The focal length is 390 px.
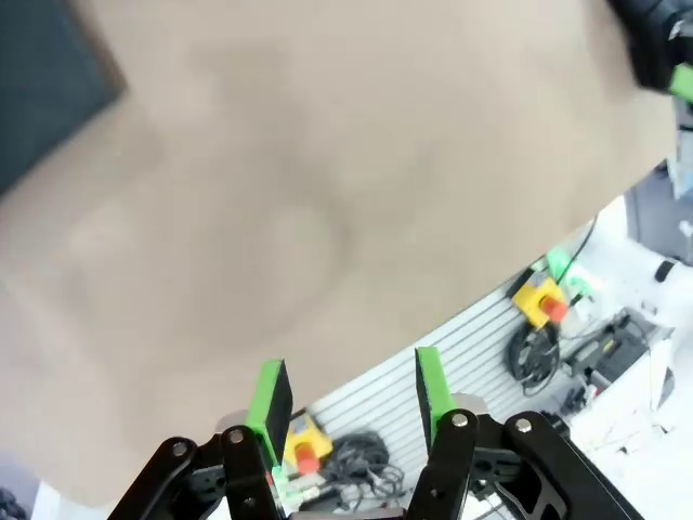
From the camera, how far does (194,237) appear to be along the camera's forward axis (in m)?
0.348

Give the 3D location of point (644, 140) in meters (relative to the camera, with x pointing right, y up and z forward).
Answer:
(0.473, 0.203, 0.478)

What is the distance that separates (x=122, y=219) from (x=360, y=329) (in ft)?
0.909

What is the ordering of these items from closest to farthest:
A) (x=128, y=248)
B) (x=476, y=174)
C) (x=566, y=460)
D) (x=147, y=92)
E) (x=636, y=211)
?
(x=566, y=460) < (x=147, y=92) < (x=128, y=248) < (x=476, y=174) < (x=636, y=211)

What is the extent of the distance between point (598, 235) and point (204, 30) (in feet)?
2.359

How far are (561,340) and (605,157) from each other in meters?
0.441

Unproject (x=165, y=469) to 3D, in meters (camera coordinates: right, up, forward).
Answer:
(-0.049, -0.054, 0.088)

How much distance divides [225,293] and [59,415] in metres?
0.284

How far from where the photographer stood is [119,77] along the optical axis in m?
0.272

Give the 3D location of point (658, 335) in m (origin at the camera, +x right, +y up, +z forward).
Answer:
(0.843, -0.185, 0.822)

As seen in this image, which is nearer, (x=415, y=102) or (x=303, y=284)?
(x=415, y=102)

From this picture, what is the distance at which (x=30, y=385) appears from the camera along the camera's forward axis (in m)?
0.341

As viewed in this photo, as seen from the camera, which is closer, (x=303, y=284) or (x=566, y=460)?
(x=566, y=460)

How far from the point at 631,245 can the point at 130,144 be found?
778 millimetres

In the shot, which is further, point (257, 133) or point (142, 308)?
point (142, 308)

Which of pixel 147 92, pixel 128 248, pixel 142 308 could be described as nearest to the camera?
pixel 147 92

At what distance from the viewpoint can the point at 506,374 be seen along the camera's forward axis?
0.759 metres

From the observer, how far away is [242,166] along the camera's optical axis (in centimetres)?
33.7

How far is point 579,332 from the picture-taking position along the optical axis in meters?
0.765

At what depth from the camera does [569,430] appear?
0.779m

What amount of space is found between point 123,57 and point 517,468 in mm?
380

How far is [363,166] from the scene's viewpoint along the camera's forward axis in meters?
0.371

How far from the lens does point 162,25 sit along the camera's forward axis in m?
0.267
